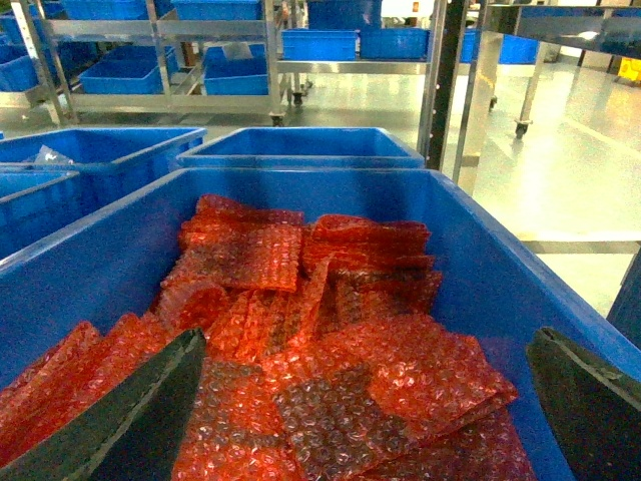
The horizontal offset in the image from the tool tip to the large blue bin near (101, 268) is 202 mm left.
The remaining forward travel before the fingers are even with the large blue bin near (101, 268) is 204 mm.
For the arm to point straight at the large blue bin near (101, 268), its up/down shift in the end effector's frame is 113 mm down.
